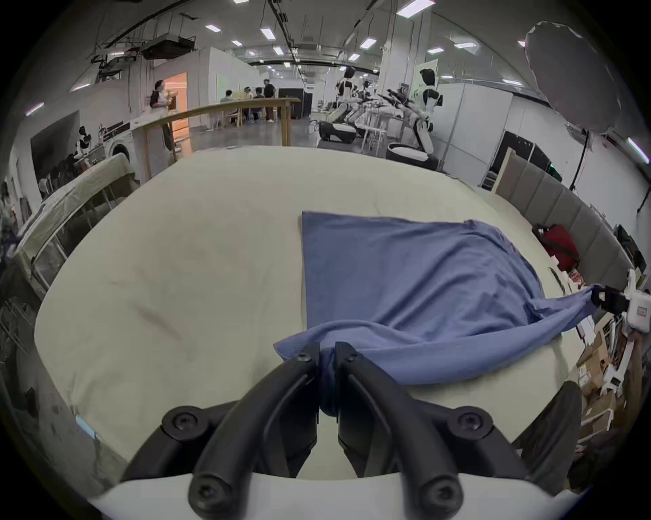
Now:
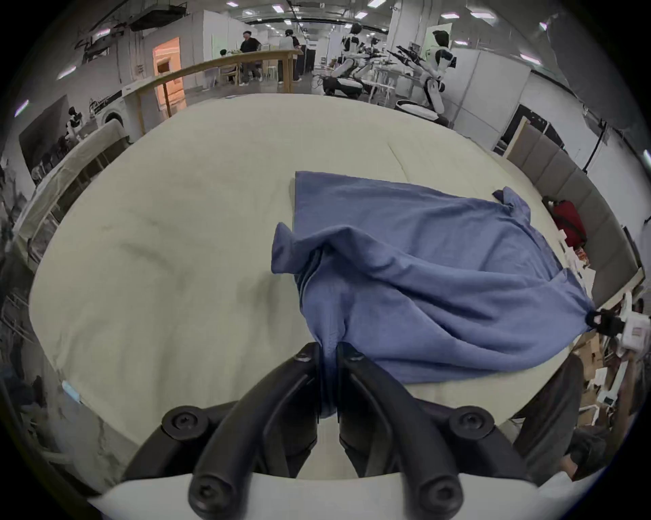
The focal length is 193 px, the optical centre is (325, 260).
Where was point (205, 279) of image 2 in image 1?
[211, 348]
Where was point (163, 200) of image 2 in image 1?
[169, 263]
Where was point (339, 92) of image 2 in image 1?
[334, 138]
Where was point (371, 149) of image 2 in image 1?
[359, 213]
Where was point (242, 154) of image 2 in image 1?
[240, 221]
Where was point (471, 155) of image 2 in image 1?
[459, 200]
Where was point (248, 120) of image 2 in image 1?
[246, 178]
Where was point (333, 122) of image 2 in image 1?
[325, 182]
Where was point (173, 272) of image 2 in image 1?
[181, 338]
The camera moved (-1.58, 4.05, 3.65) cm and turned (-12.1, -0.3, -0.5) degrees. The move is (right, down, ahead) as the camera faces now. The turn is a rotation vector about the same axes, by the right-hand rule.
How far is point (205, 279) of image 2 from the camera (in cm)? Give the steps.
In image 1: (211, 348)
Lens distortion: too large to triangulate
Depth by eye ≈ 15.8 cm
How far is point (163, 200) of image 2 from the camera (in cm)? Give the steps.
In image 1: (169, 263)
Lens distortion: too large to triangulate
Depth by eye ≈ 21.4 cm
